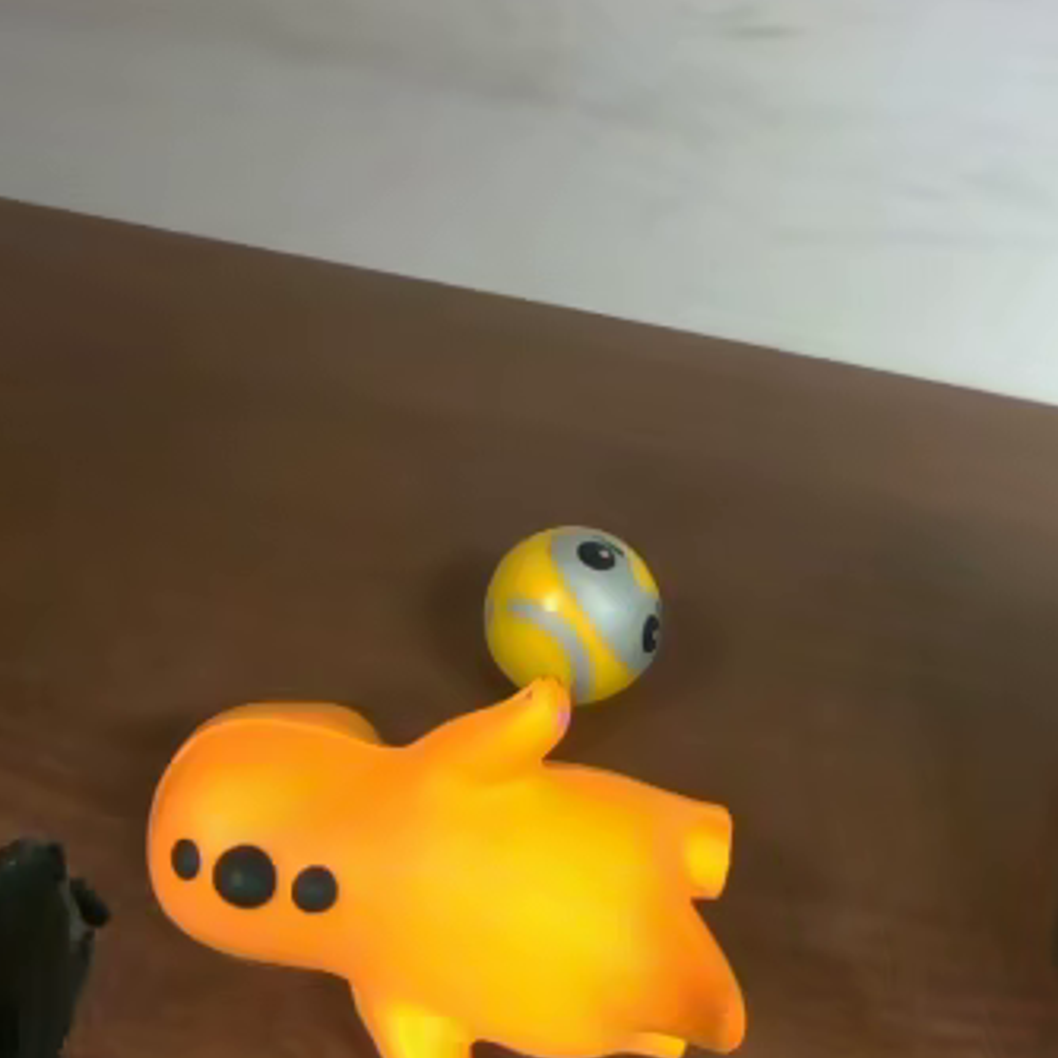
1. With respect to the picture, does the orange toy animal head down or up to reach the ball?
up
2. Is the ball narrow enough to fit in a gripper that opens to 0.09 m?
yes
